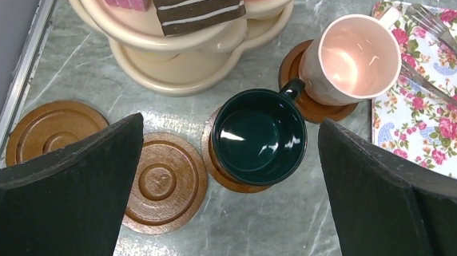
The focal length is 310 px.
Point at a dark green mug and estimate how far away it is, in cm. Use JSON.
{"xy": [258, 136], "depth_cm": 36.5}
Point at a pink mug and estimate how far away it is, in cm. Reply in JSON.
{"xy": [355, 57], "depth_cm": 38.3}
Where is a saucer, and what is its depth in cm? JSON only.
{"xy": [216, 172], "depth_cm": 35.6}
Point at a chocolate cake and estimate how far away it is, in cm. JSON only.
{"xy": [197, 4], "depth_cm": 23.0}
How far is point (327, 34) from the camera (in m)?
0.339
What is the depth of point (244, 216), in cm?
36.0
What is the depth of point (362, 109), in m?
0.405
